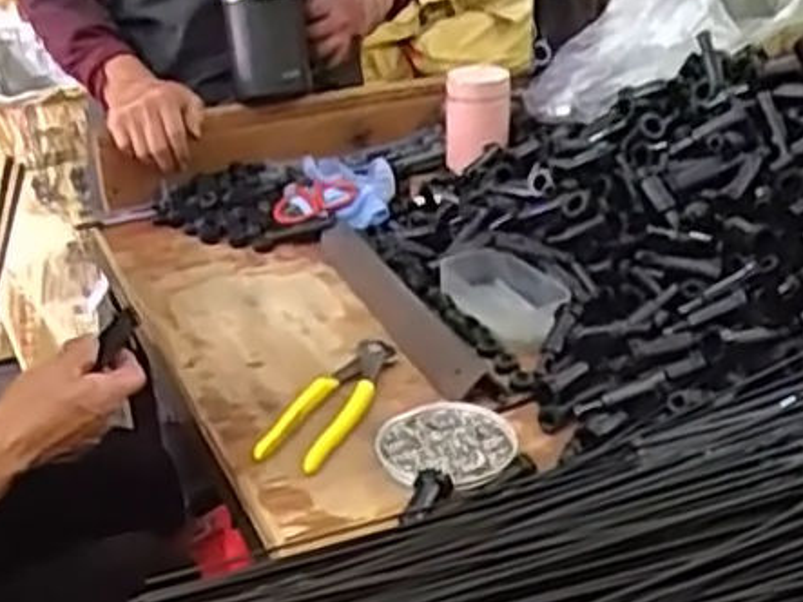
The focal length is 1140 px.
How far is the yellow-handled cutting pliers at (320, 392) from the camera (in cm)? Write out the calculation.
Opposite edges: (370, 339), (261, 462)
Actual size parallel to the image plane ≈ 11.9 cm
Apparent size = √((370 - 261)² + (462 - 339)²) = 164 px
Depth = focal length · actual size / apparent size = 1140 · 11.9 / 164 = 82.7 cm
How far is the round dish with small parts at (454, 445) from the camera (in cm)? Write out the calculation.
Opposite edges: (373, 442), (519, 450)
Actual size parallel to the image plane ≈ 9.9 cm
Apparent size = √((519 - 373)² + (450 - 442)²) = 146 px
Depth = focal length · actual size / apparent size = 1140 · 9.9 / 146 = 77.3 cm
